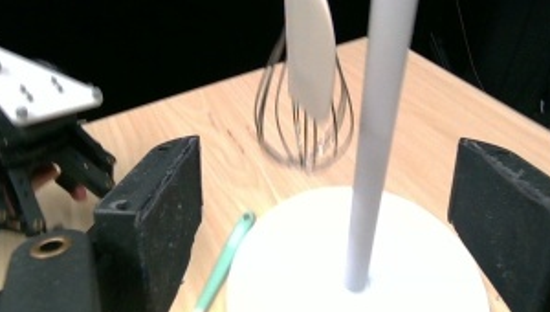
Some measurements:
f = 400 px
In the comparison between the spot at pixel [171, 41] and the spot at pixel [66, 224], the closer to the camera is the spot at pixel [66, 224].
In the comparison between the spot at pixel [483, 136] and the spot at pixel [46, 151], the closer to the camera is the spot at pixel [46, 151].
In the comparison between the spot at pixel [369, 246] and the spot at pixel [398, 245], the closer to the camera is the spot at pixel [369, 246].
